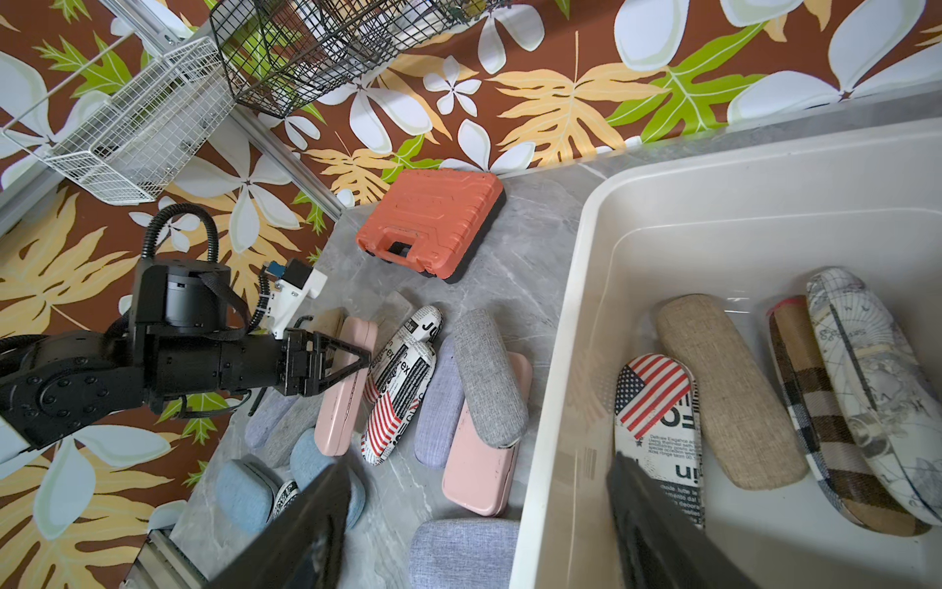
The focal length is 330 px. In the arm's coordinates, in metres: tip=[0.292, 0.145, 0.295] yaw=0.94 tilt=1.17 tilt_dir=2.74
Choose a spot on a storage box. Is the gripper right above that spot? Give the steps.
Storage box: pixel (587, 244)
Where the gripper would land: (597, 531)
Gap right in the picture ≈ 0.043 m (as if seen from straight overhead; perspective puts the point's pixel left of the landing spot)
Gap up in the picture ≈ 0.163 m
Picture right, in the arm's axes = (cos(yaw), sin(yaw)) = (cos(0.94), sin(0.94)) = (0.590, 0.808)
Picture up, in the arm's axes = (-sin(yaw), cos(yaw)) = (-0.808, 0.590)
Move = gap right × picture right + gap up × picture up = 0.043 × (0.590, 0.808) + 0.163 × (-0.808, 0.590) = (-0.106, 0.131) m
Target = tip + move = (0.292, 0.145) + (-0.106, 0.131) = (0.186, 0.276) m
Distance to move = √((-0.106)² + 0.131²) = 0.169 m
Lined up (within 0.02 m)? 0.169 ≥ 0.02, so no
